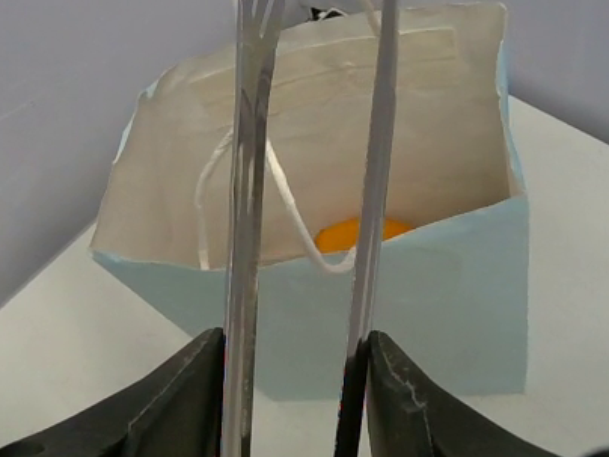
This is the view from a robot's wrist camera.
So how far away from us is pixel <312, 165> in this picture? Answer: ~402 millimeters
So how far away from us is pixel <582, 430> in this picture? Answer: ~421 millimeters
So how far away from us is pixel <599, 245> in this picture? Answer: ~494 millimeters
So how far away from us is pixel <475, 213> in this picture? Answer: ~230 millimeters
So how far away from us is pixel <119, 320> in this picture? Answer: ~597 millimeters
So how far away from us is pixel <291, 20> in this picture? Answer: ~783 millimeters
